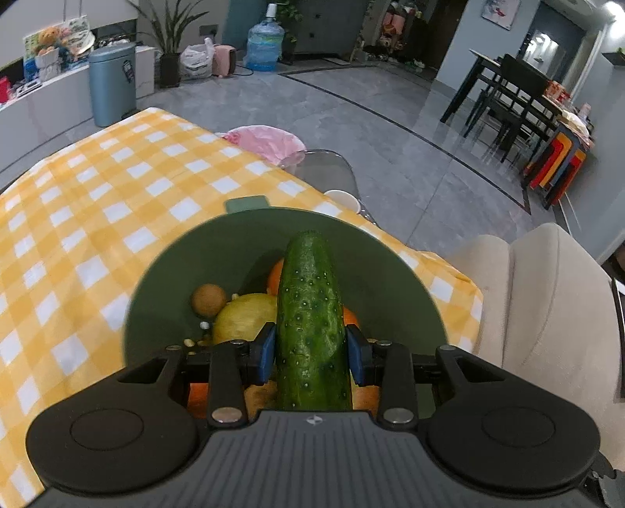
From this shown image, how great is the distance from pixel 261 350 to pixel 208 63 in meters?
2.057

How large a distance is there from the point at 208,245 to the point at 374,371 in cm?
13.8

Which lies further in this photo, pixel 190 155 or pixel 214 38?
pixel 214 38

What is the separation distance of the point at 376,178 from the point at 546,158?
4.899 feet

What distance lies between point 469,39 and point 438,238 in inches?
144.78

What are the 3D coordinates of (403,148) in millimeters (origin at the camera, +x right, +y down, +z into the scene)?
(498, -626, 1486)

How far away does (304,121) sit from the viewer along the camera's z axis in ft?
4.650

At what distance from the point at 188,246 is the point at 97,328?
11.8 cm

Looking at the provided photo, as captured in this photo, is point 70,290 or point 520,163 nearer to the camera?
point 70,290

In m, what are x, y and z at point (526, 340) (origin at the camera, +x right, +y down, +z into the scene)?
(0.268, 0.100, 0.286)

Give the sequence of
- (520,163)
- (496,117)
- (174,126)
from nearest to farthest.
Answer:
1. (174,126)
2. (520,163)
3. (496,117)

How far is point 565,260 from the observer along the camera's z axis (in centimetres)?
30.5

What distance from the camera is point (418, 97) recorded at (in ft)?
8.118

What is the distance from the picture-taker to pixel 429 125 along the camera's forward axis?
6.382 feet

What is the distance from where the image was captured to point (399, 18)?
329.6 cm

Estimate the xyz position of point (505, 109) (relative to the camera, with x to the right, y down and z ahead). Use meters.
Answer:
(1.578, -1.251, 1.782)

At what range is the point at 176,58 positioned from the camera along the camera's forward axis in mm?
1328

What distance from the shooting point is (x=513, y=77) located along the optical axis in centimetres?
152.2

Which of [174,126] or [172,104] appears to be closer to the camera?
[174,126]

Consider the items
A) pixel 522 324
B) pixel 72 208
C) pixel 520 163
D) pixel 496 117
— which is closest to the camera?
pixel 72 208

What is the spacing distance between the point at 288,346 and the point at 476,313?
254 mm

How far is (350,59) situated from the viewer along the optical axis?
9.054 ft

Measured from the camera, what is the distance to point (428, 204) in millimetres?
1182
